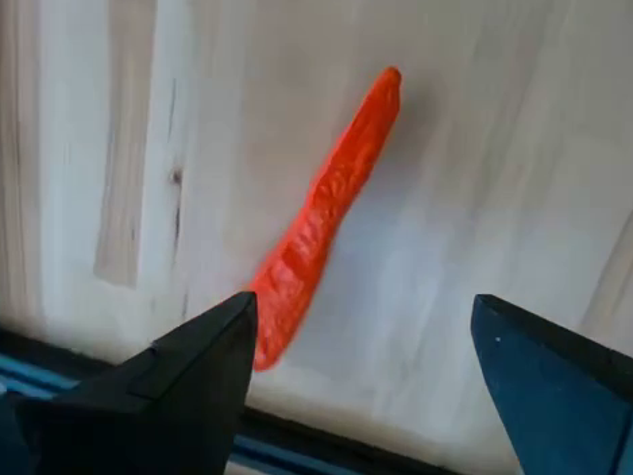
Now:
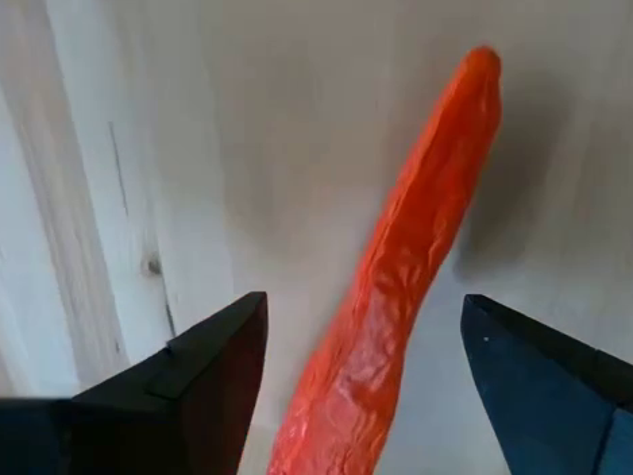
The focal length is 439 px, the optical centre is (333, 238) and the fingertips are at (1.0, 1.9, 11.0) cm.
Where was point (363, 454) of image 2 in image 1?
[292, 311]
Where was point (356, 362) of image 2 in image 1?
[299, 240]
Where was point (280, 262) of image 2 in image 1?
[259, 187]
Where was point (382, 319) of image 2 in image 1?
[317, 215]
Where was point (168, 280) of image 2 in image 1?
[184, 188]
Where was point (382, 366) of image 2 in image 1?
[314, 248]
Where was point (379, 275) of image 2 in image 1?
[320, 187]
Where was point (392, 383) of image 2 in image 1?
[318, 263]
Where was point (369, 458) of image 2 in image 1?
[295, 315]
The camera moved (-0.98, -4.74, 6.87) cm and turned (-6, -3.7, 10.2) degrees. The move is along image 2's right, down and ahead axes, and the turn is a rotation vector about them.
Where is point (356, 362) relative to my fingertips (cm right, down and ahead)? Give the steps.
Match in image 1: (299, 240)
Lens distortion: small
With the camera's turn undone = (299, 240) rotated by (6, 3.7, -10.2) degrees = (324, 198)
Disparity in y = 198 - 362 = -164 px
Pixels from centre = 198 - 238 = -40 px
Depth = (focal length * move down - pixels from centre * move ahead) / disparity = (439 * (-4.74) - (-40) * 6.87) / (-164) = (-2080.86 - (-274.8)) / (-164) = -1806.06 / (-164) = 11.0 cm
Right of the camera = (x - centre x) * depth / focal length = (356 - 333) * 11.0 / 439 = 0.6 cm
Down from the camera = (y - centre y) * depth / focal length = (362 - 238) * 11.0 / 439 = 3.1 cm
From the fingertips = (right, down, depth) - fingertips = (0.6, 3.1, 11.0) - (1.0, 1.9, 11.0) = (-0.4, 1.2, 0.0) cm
Between the fingers? maybe
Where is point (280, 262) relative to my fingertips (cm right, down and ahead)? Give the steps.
Match in image 1: (259, 187)
Lens distortion: small
With the camera's turn undone = (259, 187) rotated by (6, 3.7, -10.2) degrees = (275, 152)
Disparity in y = 152 - 262 = -110 px
Pixels from centre = 152 - 238 = -86 px
Depth = (focal length * move down - pixels from centre * move ahead) / disparity = (439 * (-4.74) - (-86) * 6.87) / (-110) = (-2080.86 - (-590.82)) / (-110) = -1490.04 / (-110) = 13.5 cm
Right of the camera = (x - centre x) * depth / focal length = (280 - 333) * 13.5 / 439 = -1.6 cm
Down from the camera = (y - centre y) * depth / focal length = (262 - 238) * 13.5 / 439 = 0.7 cm
From the fingertips = (right, down, depth) - fingertips = (-1.6, 0.7, 13.5) - (1.0, 1.9, 11.0) = (-2.6, -1.2, 2.5) cm
Between the fingers? no
